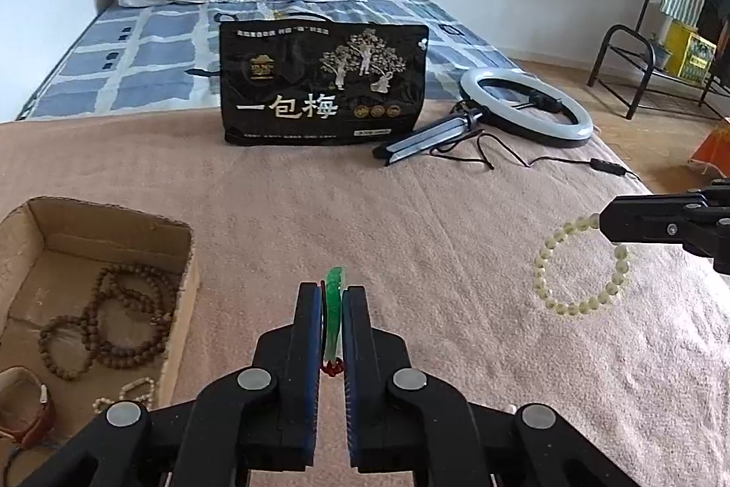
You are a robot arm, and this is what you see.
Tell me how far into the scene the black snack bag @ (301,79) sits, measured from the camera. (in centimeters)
Approximately 45.6cm.
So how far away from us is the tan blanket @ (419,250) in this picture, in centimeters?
Around 39.2cm.
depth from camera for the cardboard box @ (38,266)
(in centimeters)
Looks like 30.4cm.
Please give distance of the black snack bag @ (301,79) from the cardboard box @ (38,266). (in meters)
Close to 0.335m.
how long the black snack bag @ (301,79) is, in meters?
0.236m.
